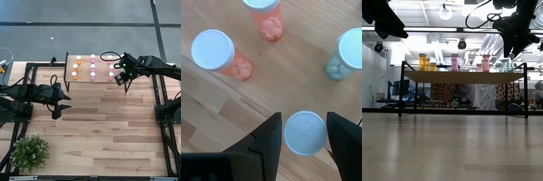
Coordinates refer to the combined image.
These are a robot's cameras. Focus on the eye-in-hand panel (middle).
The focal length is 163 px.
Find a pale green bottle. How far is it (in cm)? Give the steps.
Position in the image: (356, 50)
Opposite edges: (342, 34), (358, 69)
Apparent size = sqrt((358 - 342)^2 + (69 - 34)^2) = 38 px
Physical size: about 2.5 cm
Depth = focal length * physical size / apparent size = 163 * 2.5 / 38 = 10.7 cm
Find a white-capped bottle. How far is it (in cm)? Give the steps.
Position in the image: (304, 133)
Opposite edges: (305, 110), (305, 155)
Apparent size = 155 - 110 = 45 px
Physical size: about 2.6 cm
Depth = focal length * physical size / apparent size = 163 * 2.6 / 45 = 9.4 cm
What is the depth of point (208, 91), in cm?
31.2
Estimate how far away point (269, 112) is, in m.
0.160
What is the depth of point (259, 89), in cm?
16.2
